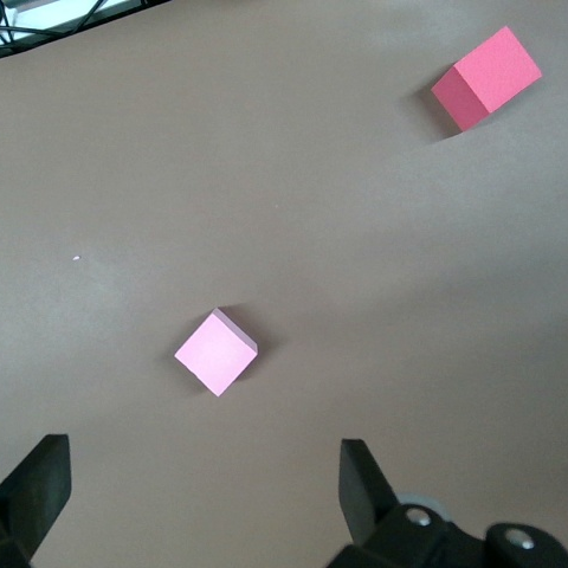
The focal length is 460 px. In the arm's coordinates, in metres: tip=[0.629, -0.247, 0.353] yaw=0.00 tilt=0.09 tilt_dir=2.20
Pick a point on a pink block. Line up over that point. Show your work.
Pink block: pixel (219, 349)
Going straight down, the gripper lands at: (240, 346)
Gap right in the picture ≈ -0.021 m
Gap up in the picture ≈ -0.003 m
Picture right, in the arm's axes = (cos(yaw), sin(yaw)) = (cos(0.00), sin(0.00)) = (1.000, 0.000)
Picture up, in the arm's axes = (-sin(yaw), cos(yaw)) = (0.000, 1.000)
Move = gap right * picture right + gap up * picture up = -0.021 * (1.000, 0.000) + (-0.003) * (0.000, 1.000) = (-0.021, -0.003) m
New position = tip + move = (0.629, -0.247) + (-0.021, -0.003) = (0.608, -0.250) m
Length of the move = sqrt((-0.021)^2 + (-0.003)^2) = 0.021 m
Lined up to begin with (within 0.02 m)? 0.021 >= 0.02, so no
